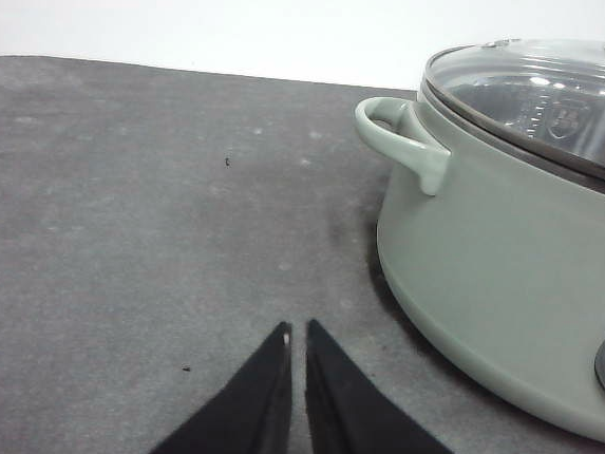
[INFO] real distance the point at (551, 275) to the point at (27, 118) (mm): 504
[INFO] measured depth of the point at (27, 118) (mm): 496
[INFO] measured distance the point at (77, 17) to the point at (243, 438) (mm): 716
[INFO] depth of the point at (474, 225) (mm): 220
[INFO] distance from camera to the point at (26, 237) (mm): 335
